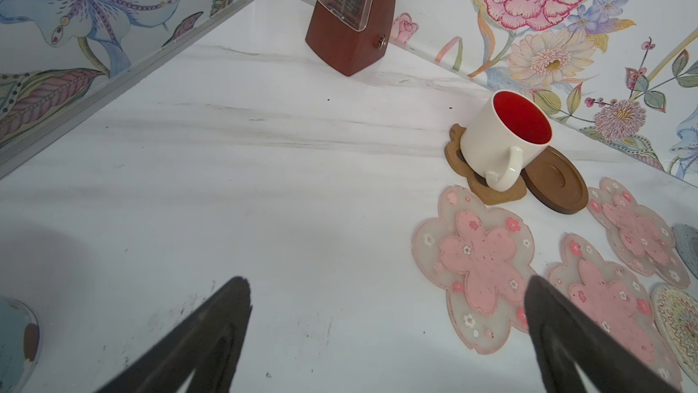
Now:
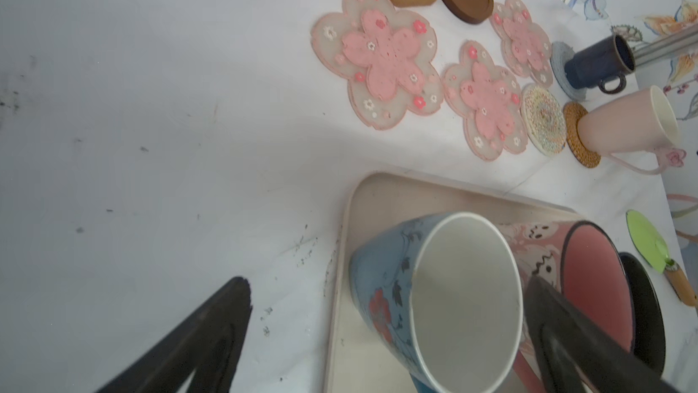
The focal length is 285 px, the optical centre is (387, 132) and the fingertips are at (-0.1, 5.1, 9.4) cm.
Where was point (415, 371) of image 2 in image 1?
out of view
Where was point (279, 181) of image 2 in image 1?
out of view
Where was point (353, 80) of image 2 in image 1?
[451, 290]
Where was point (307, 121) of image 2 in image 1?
[408, 343]
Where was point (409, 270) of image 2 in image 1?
out of view
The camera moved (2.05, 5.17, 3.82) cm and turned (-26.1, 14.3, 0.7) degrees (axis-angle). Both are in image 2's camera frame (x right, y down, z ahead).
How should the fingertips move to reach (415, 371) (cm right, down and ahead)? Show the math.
Match in image 1: out of view, so can't triangulate
Estimated depth ≈ 13.3 cm
Right of the camera ≈ 1.3 cm
Down from the camera ≈ 10.5 cm
Offset = (right, down, depth) − fingertips = (1.3, 10.5, 13.3) − (-0.1, 5.1, 9.4) = (1.4, 5.4, 3.9) cm
Between the fingers? no
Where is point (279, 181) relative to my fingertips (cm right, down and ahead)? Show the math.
Match in image 1: out of view, so can't triangulate
Estimated depth ≈ 21.7 cm
Right of the camera ≈ -8.2 cm
Down from the camera ≈ 3.5 cm
Offset = (right, down, depth) − fingertips = (-8.2, 3.5, 21.7) − (-0.1, 5.1, 9.4) = (-8.1, -1.6, 12.3) cm
Between the fingers? no
